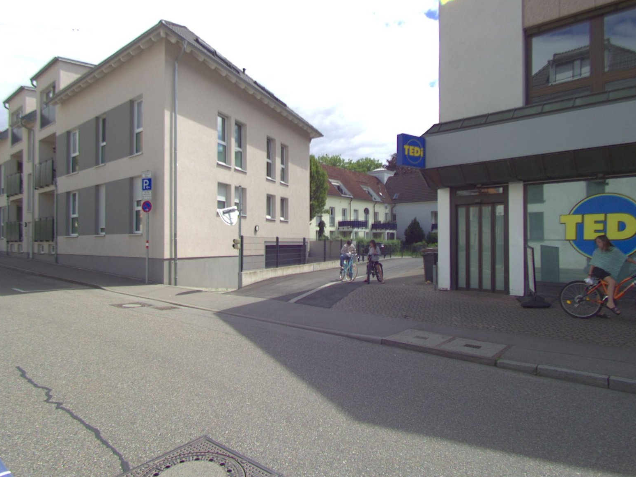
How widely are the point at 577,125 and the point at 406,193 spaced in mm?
51784

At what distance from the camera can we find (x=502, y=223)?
32.3 feet

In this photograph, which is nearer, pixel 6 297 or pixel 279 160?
pixel 6 297

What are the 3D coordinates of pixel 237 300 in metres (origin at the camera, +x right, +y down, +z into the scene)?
(-2.03, 1.52, 10.17)

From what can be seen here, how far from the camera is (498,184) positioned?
9.76 meters

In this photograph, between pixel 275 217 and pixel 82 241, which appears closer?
pixel 82 241

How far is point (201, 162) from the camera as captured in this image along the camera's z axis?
15.6 meters

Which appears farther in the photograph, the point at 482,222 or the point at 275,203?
the point at 275,203

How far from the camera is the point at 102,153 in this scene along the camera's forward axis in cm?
1740

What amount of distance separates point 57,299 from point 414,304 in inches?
353

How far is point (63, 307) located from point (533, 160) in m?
10.6

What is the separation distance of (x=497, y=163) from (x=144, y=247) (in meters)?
11.6

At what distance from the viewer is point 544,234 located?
30.2 ft

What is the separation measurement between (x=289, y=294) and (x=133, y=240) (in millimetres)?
7493

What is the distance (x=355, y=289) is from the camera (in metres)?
11.2

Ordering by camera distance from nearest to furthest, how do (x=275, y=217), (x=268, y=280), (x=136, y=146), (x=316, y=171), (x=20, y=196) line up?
(x=268, y=280) < (x=136, y=146) < (x=275, y=217) < (x=20, y=196) < (x=316, y=171)

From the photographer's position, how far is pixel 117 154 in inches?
621

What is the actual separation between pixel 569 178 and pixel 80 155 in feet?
62.0

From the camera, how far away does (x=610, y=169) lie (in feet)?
27.1

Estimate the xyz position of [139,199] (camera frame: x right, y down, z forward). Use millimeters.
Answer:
(-6717, -1421, 15031)

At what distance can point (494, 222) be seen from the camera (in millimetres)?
9955

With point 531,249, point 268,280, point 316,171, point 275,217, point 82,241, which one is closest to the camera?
point 531,249

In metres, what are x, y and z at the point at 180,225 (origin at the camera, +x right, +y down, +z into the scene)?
(-4.93, -0.46, 14.39)
